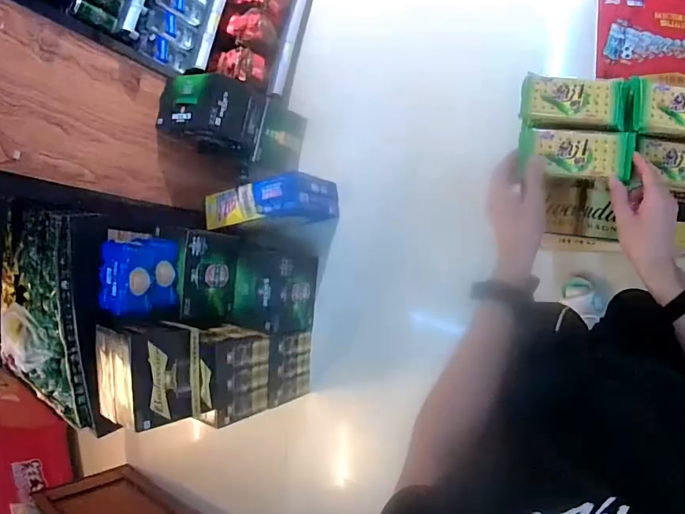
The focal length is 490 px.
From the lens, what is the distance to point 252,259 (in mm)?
1570

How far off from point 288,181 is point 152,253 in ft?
1.632

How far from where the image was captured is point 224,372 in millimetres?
1342

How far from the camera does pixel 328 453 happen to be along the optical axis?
167.4 cm

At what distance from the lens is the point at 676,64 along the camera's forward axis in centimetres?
55.5

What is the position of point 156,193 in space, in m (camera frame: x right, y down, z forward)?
(-0.647, -0.193, 1.566)

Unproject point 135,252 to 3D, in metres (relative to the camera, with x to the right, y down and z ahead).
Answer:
(-0.572, 0.003, 1.243)

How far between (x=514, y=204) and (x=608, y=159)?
12.5cm

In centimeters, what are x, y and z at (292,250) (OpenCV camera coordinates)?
(-16.3, -1.8, 157.1)

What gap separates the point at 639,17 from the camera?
58.3 centimetres

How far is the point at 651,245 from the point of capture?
17.35 inches

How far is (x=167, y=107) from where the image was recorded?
1.483 m

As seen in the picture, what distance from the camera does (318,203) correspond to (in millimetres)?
1619

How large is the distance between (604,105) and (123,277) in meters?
1.165

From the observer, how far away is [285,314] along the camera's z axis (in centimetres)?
157.8
